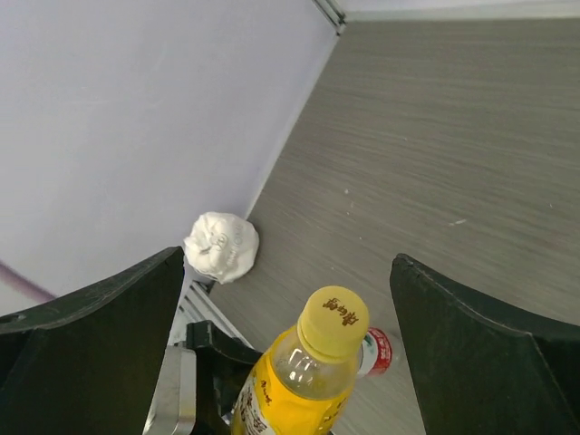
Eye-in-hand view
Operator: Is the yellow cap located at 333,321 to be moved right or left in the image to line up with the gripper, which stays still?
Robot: left
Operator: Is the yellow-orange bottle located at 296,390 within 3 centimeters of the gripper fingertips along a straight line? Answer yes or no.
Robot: no
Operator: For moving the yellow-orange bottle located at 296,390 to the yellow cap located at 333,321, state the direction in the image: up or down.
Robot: up
